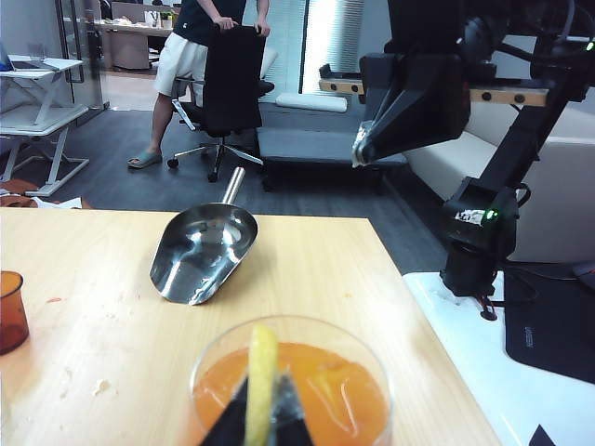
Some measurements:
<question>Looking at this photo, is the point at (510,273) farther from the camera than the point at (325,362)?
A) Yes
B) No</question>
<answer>A</answer>
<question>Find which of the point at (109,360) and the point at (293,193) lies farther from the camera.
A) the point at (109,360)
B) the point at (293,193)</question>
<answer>B</answer>
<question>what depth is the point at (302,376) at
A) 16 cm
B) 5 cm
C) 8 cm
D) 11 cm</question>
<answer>A</answer>
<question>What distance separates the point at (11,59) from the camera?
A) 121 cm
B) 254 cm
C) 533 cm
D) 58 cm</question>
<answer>B</answer>
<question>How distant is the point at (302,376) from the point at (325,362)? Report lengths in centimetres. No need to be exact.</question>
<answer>1 cm</answer>
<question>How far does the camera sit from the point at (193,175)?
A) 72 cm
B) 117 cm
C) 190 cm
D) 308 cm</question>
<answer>D</answer>
